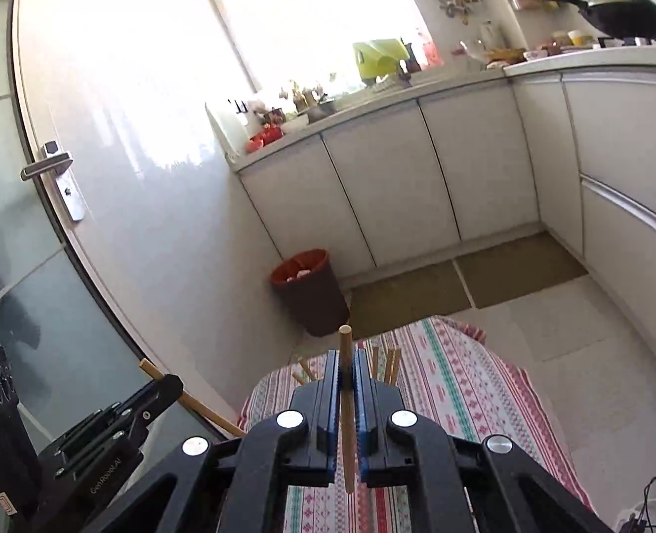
How much distance separates the camera from the point at (377, 283)? [cm] Number only.
143.3

Which of these two is further from the camera: the point at (93, 306), the point at (389, 315)?
point at (389, 315)

Please compare the point at (497, 194) and the point at (224, 73) and say which is nearer to the camera.
point at (497, 194)

I'd like the distance from the camera to the point at (457, 286). [cm] Number only.
115.5

How far from the point at (402, 69) is the point at (377, 283)? [cm] Number only.
112.4

please estimate depth for the point at (402, 69)
[cm] Number only.
131.1

Measure how far the point at (93, 306) and the point at (389, 315) are from each other. [cm] Number only.
102.7

